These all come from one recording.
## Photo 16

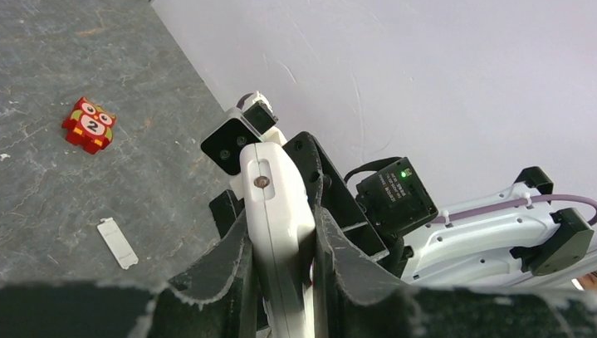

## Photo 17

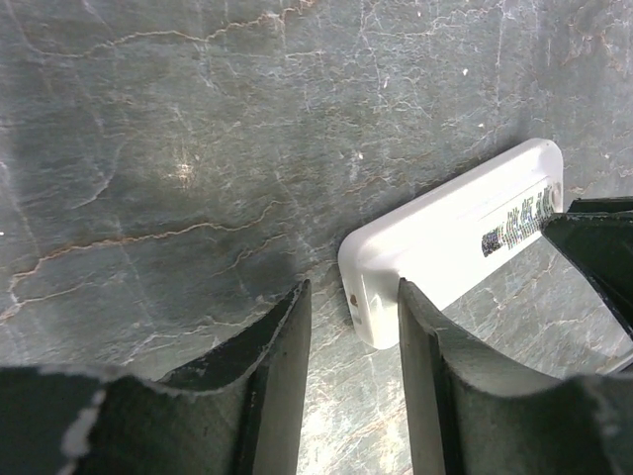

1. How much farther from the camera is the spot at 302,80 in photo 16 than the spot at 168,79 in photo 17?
678 millimeters.
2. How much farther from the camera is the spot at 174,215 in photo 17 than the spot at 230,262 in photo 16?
34 millimeters.
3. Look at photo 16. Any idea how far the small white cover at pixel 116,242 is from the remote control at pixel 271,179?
Approximately 348 millimeters.
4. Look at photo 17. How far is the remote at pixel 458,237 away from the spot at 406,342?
Approximately 64 millimeters.
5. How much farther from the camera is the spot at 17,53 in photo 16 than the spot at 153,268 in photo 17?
301 millimeters.
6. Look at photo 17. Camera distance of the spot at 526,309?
Approximately 250 millimeters.
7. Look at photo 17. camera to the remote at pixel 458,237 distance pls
Approximately 167 millimeters.
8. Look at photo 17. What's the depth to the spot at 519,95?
Approximately 196 millimeters.
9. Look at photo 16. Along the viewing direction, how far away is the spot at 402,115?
Approximately 753 millimeters.
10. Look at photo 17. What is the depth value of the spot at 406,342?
Approximately 121 millimeters.
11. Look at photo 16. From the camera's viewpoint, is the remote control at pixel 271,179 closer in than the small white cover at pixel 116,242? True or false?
True.
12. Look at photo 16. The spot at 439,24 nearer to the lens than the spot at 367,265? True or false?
False.
